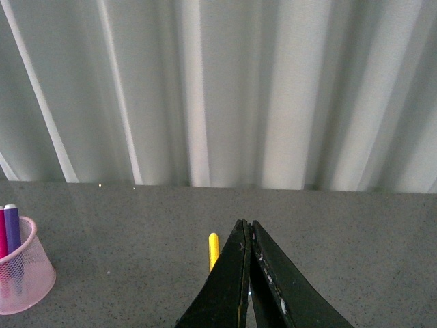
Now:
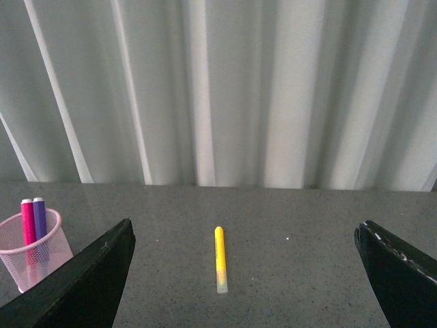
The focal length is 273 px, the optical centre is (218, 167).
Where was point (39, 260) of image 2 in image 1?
[12, 275]
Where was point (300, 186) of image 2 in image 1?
[301, 188]
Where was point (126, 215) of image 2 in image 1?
[113, 219]
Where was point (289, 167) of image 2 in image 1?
[289, 167]
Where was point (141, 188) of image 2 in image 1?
[130, 189]
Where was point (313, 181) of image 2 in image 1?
[313, 182]
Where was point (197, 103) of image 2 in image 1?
[190, 98]
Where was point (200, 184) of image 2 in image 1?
[194, 185]
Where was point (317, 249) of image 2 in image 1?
[320, 258]
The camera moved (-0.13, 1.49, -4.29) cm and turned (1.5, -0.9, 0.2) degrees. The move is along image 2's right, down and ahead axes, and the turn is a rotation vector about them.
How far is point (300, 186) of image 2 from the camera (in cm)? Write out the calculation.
Same point in image 1: (301, 188)
Lens distortion: small
With the camera's turn undone = (301, 188) rotated by (-1.5, 0.9, -0.2) degrees = (306, 195)
Parallax in y = 195 - 186 = 9 px, too small to triangulate
Depth ~ 65.2 cm
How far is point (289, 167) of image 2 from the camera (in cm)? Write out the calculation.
Same point in image 1: (289, 167)
Lens distortion: small
With the camera's turn undone = (289, 167) rotated by (-1.5, 0.9, -0.2) degrees = (294, 174)
Parallax in y = 174 - 167 = 7 px, too small to triangulate
Depth ~ 61.9 cm
